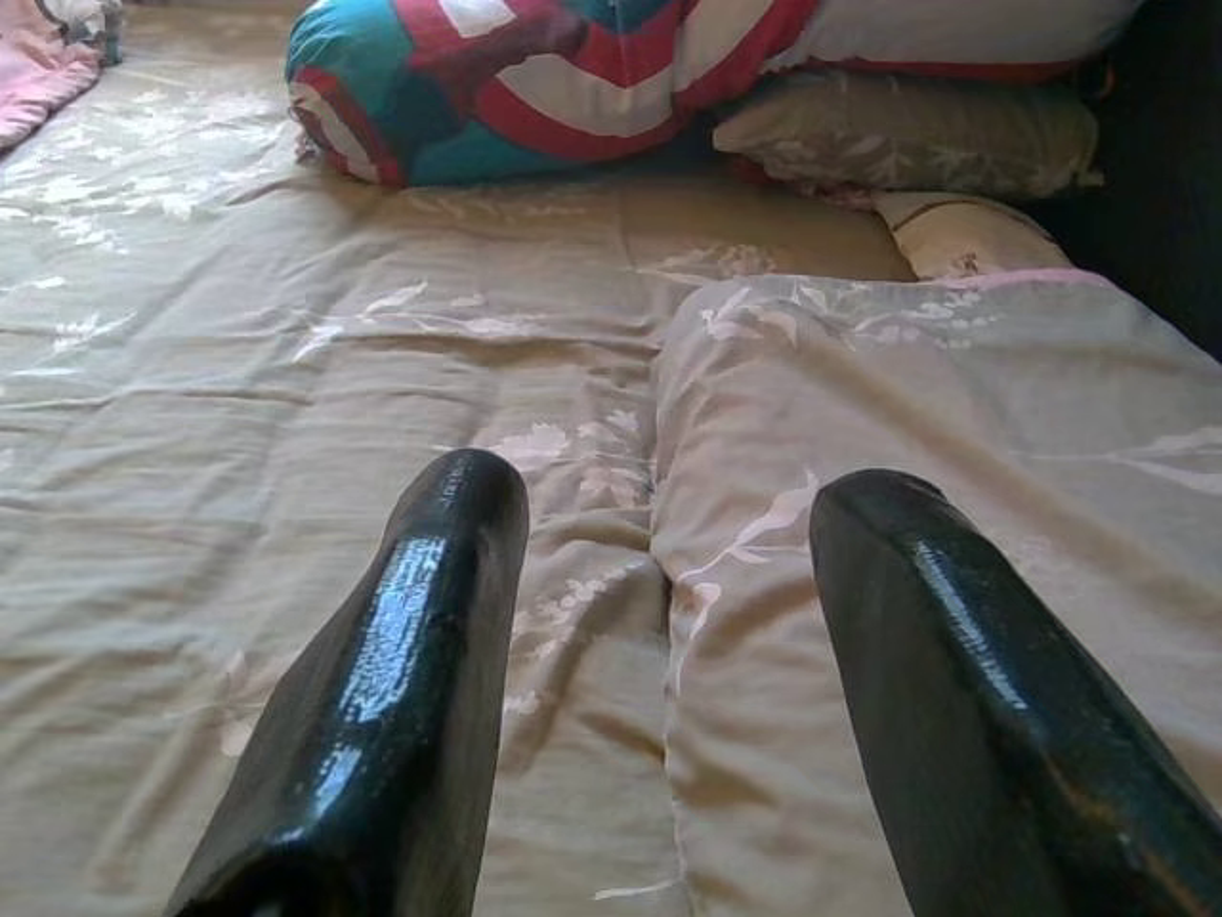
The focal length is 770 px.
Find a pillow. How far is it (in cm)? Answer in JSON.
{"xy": [833, 128], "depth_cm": 80.0}
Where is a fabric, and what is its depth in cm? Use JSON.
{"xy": [1033, 392], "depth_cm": 47.8}
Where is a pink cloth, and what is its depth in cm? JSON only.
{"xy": [44, 71], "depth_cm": 95.3}
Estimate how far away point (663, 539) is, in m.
0.461
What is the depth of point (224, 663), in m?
0.422
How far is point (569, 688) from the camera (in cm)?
42.6
